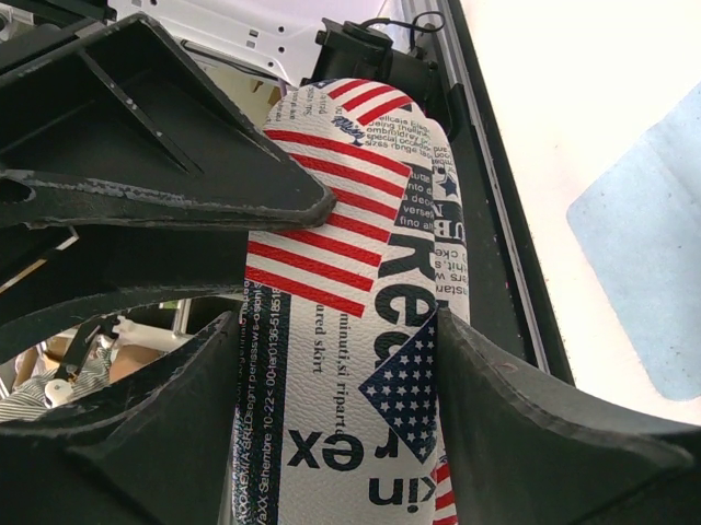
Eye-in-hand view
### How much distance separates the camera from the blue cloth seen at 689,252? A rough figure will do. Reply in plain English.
Around 239 millimeters.

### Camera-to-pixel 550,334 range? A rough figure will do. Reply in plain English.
Depth: 311 millimeters.

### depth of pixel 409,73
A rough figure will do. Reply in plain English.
I'd estimate 521 millimeters.

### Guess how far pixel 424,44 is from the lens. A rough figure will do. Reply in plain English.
The depth is 573 millimeters.

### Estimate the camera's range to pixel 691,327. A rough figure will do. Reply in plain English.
Roughly 230 millimeters from the viewpoint.

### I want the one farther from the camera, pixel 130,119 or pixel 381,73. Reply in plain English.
The more distant is pixel 381,73.

